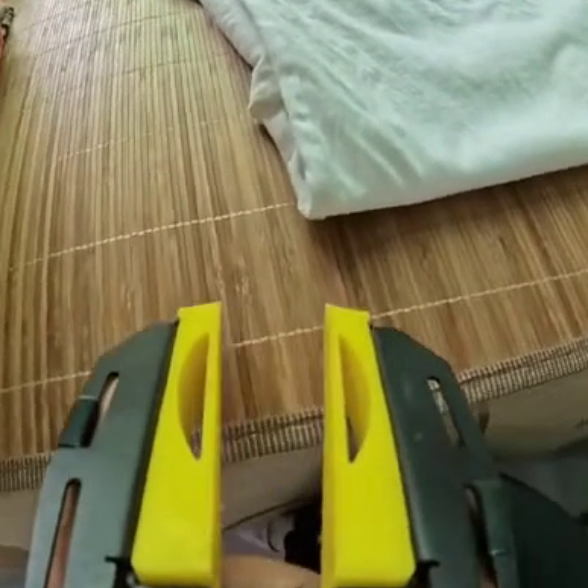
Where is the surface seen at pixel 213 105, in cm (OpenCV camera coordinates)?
(-9.3, -22.4, 47.8)

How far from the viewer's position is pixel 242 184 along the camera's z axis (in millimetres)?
432

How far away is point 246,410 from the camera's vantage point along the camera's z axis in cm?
34.3

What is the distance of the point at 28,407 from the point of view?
1.111 ft

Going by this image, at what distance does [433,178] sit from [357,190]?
8.6 cm

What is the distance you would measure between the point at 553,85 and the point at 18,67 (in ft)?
2.573

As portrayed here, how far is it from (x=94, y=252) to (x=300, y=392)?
0.799 feet

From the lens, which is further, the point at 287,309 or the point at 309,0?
the point at 309,0

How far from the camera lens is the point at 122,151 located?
45.2 cm

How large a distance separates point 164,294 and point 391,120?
0.957 ft

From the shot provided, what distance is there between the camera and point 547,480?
124.4 centimetres

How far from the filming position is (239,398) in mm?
347

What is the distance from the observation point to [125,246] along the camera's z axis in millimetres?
401

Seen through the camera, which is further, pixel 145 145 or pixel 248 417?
pixel 145 145

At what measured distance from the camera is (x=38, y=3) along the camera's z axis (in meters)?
0.620

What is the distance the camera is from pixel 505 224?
414mm

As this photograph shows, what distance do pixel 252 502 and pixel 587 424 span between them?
1.329 ft

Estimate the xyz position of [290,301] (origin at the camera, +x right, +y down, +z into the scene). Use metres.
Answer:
(-0.003, 0.007, 0.381)

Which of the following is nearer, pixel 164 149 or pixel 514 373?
pixel 514 373

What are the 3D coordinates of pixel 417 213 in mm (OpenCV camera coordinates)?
(124, -81, 419)

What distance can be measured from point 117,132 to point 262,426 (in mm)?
372
